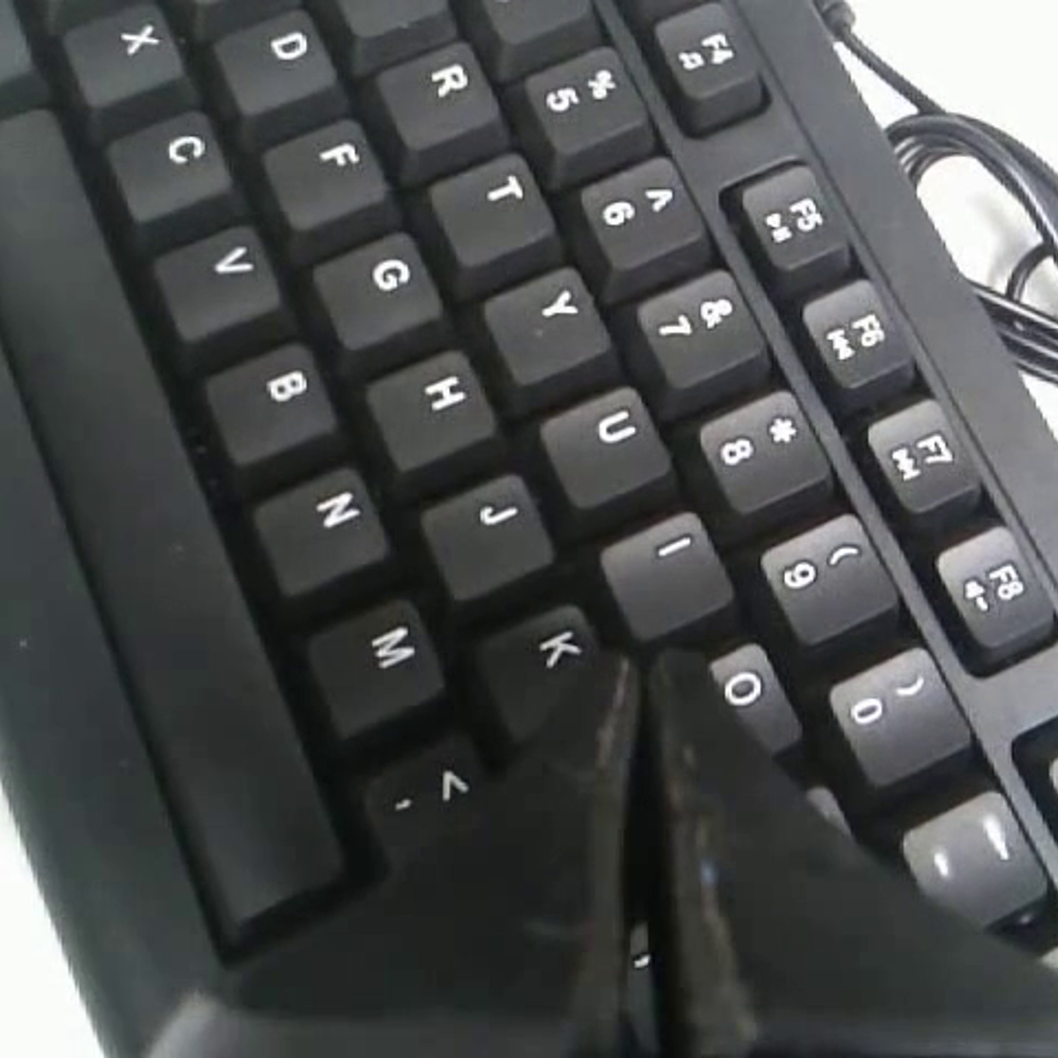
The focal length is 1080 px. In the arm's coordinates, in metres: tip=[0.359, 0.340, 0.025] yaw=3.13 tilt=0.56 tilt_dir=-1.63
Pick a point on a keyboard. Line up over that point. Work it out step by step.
Keyboard: pixel (325, 331)
Where the gripper would land: (636, 781)
Error right in the image ≈ -0.043 m
Error up in the image ≈ 0.059 m
Image right, in the arm's axes = (cos(yaw), sin(yaw)) = (cos(3.13), sin(3.13)) = (-1.000, 0.012)
Image up, in the arm's axes = (-sin(yaw), cos(yaw)) = (-0.012, -1.000)
Move = error right * image right + error up * image up = -0.043 * (-1.000, 0.012) + 0.059 * (-0.012, -1.000) = (0.042, -0.060) m
Target = tip + move = (0.359, 0.340) + (0.042, -0.060) = (0.401, 0.280) m
Length of the move = sqrt(0.042^2 + (-0.060)^2) = 0.073 m
Lined up to begin with (within 0.02 m)? 0.073 >= 0.02, so no
